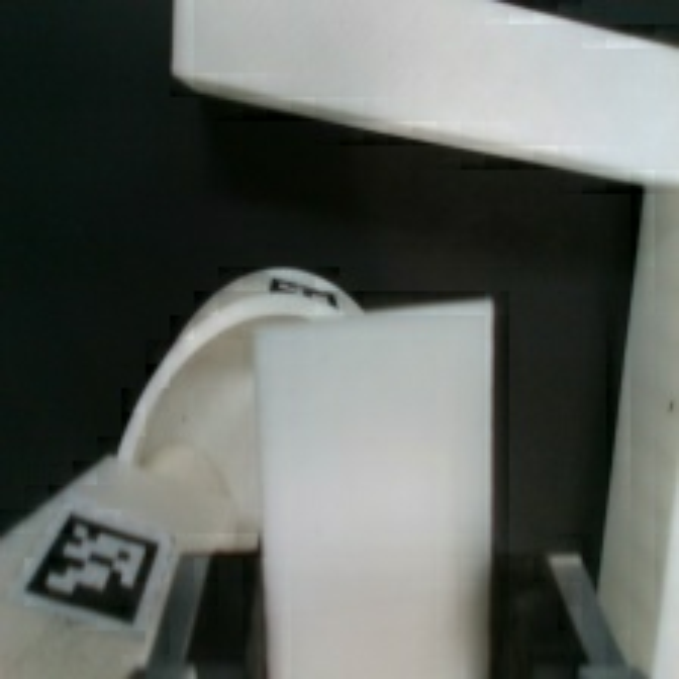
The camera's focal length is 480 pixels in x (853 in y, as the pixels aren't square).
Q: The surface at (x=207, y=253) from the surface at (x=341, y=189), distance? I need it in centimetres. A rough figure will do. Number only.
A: 5
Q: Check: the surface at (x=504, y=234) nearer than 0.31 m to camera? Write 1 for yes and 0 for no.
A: 1
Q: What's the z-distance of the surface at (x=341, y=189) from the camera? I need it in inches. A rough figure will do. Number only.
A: 6
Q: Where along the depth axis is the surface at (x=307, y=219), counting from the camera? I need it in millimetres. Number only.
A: 158
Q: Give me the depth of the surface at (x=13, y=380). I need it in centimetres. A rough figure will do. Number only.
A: 15
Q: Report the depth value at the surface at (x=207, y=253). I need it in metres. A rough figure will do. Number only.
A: 0.16
